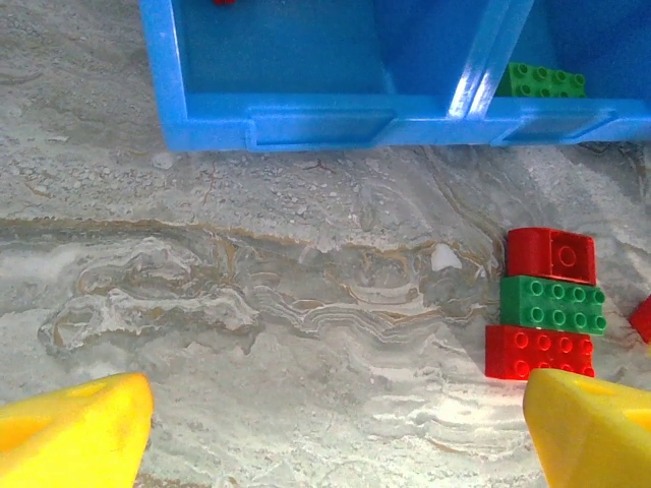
(1) Estimate how far from the lens the green studded plastic brick at pixel (532, 302) is. Give it in cm.
Solution: 24.4 centimetres.
(2) Should you shift left or right to be lined up with the green studded plastic brick at pixel (532, 302)?
Solution: Right.
(3) Work out how far left or right the red lego at pixel (516, 350) is from the claw. Give it in cm.
Solution: Right 10.7 centimetres.
(4) How far must the jaws travel forward to reach the level of the red lego at pixel (516, 350) in cm?
Solution: 11.7 centimetres.
